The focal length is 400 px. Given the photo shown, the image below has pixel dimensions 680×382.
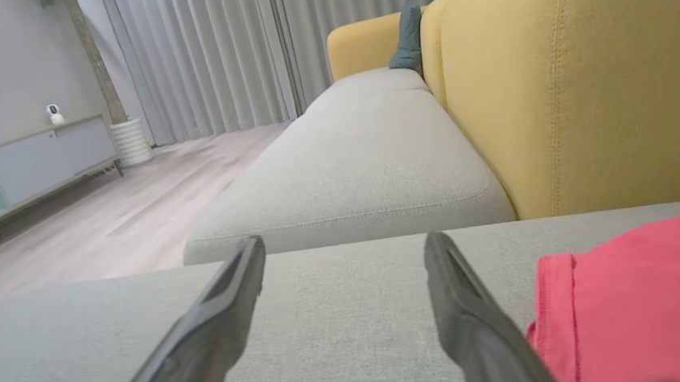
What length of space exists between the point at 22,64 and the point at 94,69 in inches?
25.32

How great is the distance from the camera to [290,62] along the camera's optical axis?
377.3 centimetres

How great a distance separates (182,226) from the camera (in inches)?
68.98

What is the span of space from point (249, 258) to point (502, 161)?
25.39 inches

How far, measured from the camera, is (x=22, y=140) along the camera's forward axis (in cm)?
229.9

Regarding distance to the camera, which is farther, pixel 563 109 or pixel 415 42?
pixel 415 42

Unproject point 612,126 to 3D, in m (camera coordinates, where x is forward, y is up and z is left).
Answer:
(0.467, 0.076, -0.320)

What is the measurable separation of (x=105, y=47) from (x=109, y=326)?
159.45 inches

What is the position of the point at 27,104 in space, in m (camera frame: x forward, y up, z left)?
(2.745, 0.601, 2.174)

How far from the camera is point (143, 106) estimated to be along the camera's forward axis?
4080 millimetres

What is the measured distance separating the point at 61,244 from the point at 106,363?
1949 millimetres

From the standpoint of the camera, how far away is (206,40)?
148.93 inches

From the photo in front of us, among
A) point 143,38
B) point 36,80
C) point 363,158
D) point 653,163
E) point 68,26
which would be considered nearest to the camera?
point 653,163

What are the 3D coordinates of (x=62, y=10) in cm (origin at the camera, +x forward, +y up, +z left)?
(318.6, 144.1, 221.7)

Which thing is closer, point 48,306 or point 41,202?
point 48,306

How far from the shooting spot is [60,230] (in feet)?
6.90

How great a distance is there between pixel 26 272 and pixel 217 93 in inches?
104.37

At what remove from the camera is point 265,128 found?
379.4cm

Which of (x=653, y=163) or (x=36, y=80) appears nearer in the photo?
(x=653, y=163)

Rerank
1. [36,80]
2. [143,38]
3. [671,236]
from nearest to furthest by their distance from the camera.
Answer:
1. [671,236]
2. [36,80]
3. [143,38]

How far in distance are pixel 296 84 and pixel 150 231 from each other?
2413mm

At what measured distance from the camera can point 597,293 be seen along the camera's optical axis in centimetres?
19.8

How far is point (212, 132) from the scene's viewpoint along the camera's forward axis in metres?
4.10
